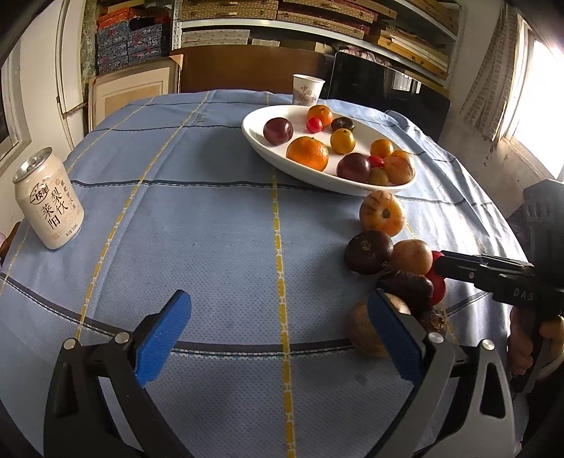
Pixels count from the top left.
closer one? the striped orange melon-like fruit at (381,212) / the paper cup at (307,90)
The striped orange melon-like fruit
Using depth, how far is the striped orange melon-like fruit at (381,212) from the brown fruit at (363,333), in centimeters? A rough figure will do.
12cm
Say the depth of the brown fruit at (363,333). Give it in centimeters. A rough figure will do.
12cm
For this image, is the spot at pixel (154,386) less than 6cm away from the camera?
No
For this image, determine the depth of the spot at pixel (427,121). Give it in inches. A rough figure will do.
45in
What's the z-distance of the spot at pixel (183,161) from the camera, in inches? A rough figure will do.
10in
